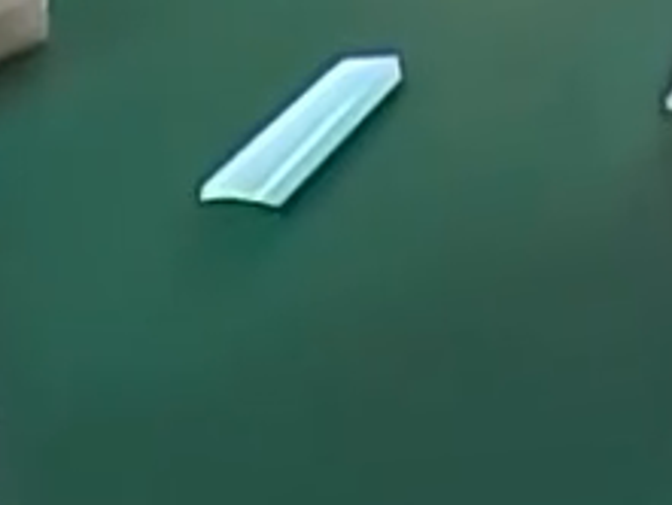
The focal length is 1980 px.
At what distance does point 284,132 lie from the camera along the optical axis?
2.546ft

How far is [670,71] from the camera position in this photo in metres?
0.80

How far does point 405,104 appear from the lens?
795 millimetres

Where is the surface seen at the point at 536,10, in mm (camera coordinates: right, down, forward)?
(83, -100, 828)

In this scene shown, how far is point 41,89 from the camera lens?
2.652ft

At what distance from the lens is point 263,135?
0.77 metres

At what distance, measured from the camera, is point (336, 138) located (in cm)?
77.7

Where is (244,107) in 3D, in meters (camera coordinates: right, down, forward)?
(-0.036, -0.057, 0.789)

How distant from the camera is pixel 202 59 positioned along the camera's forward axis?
812mm

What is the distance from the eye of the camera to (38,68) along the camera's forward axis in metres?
0.82

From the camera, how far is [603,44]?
2.670ft
